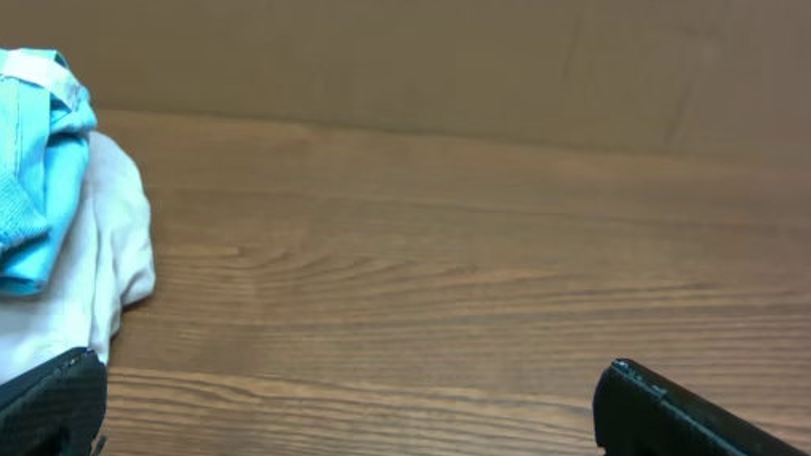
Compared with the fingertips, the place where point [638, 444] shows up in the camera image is lower.
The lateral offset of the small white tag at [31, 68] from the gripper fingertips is 7.7in left.
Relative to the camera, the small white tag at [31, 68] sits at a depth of 12.2in.
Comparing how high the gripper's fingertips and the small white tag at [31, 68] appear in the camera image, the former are lower.
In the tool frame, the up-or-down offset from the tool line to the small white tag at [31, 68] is 0.2in up.
